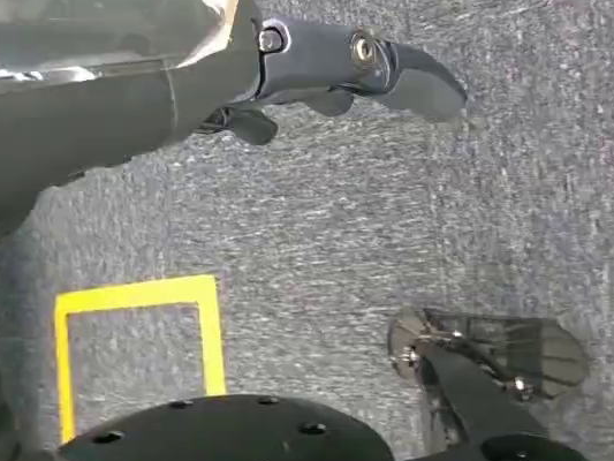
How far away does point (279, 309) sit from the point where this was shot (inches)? 23.5in
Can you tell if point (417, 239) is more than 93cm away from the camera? no
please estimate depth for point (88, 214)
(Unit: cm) 76.7cm
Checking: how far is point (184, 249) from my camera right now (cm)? 67.1cm
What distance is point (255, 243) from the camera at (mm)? 612mm
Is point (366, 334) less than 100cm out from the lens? yes
